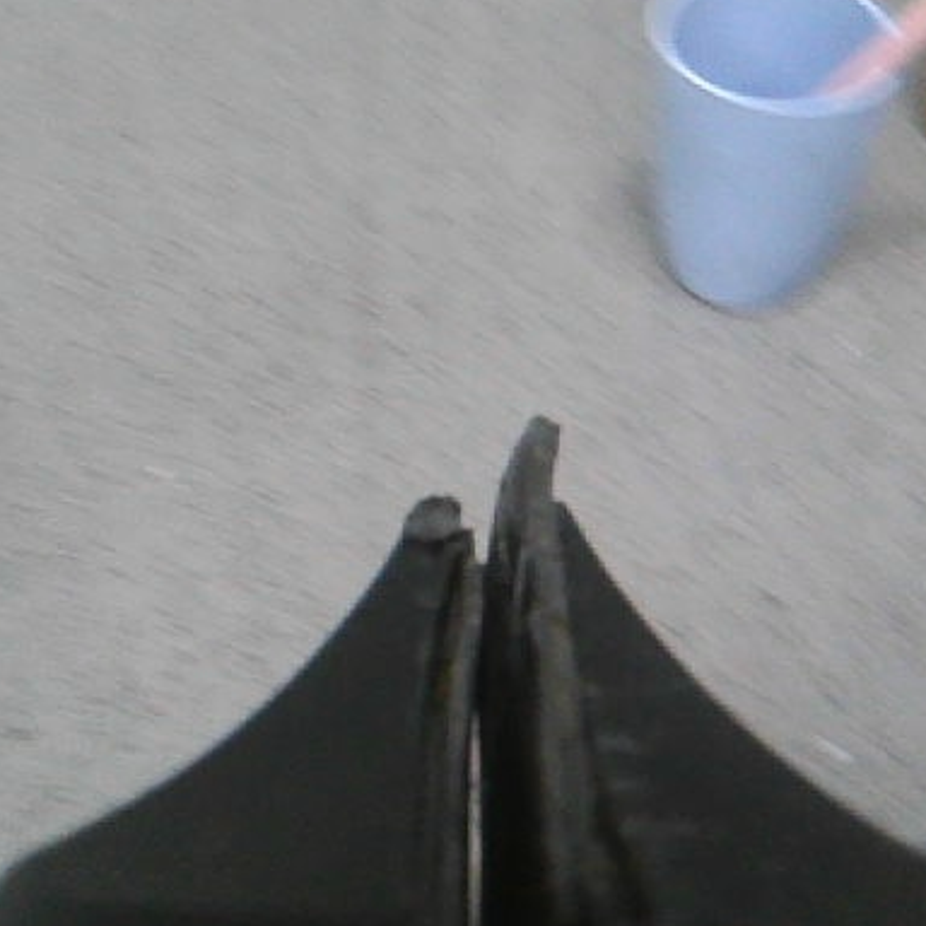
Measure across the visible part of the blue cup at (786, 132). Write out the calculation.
True size ≈ 7.0 cm
Opposite edges: (660, 139), (879, 127)
Size in the image = √((879 − 660)² + (139 − 127)²) = 219 px
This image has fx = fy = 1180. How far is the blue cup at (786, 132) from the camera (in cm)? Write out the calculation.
Distance from the camera = focal length × true size / size in the image = 1180 × 7.0 / 219 = 37.7 cm
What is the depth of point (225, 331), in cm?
44.5
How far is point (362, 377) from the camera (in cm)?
42.9
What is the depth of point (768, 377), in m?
0.427
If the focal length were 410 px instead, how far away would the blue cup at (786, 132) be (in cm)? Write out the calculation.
Distance from the camera = focal length × true size / size in the image = 410 × 7.0 / 219 = 13.1 cm
